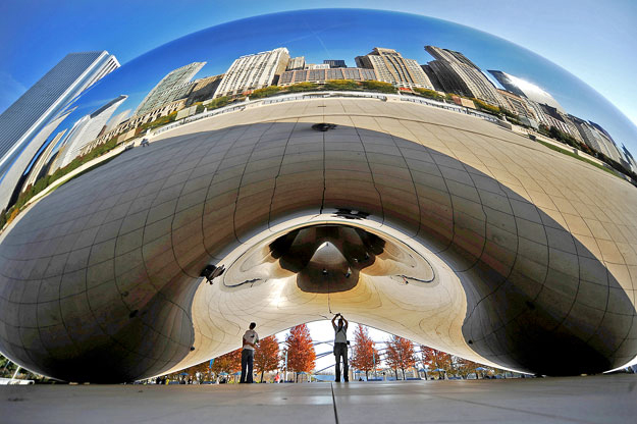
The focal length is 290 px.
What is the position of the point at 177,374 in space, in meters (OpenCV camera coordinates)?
(-13.17, 15.22, 27.34)

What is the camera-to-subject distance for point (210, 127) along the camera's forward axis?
10.8ft

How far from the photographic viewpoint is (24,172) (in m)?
3.29

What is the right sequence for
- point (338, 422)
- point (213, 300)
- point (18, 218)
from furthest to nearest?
point (213, 300) → point (18, 218) → point (338, 422)

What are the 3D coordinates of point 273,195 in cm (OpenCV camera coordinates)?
(-58, -22, 376)

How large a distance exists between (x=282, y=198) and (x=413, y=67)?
7.04 ft

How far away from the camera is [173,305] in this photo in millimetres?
4168

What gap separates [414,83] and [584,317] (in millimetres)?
3506

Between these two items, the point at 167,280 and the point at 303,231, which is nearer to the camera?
the point at 167,280

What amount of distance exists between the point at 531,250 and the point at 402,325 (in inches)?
168

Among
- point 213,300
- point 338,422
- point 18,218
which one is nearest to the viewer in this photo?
point 338,422

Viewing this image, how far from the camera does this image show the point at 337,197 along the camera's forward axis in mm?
3938

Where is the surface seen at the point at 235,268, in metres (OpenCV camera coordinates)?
(-1.58, 1.08, 5.58)

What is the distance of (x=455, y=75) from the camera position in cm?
325

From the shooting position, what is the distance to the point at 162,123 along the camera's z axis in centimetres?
320

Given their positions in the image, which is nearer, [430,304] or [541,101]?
[541,101]

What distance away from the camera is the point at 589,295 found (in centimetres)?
345

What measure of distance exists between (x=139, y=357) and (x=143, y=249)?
5.48 feet

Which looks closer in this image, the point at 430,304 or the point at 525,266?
the point at 525,266

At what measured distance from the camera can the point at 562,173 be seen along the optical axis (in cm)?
334

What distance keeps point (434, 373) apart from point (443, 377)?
74.2 inches

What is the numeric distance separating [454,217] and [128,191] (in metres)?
3.97

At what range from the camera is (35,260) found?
3.24m
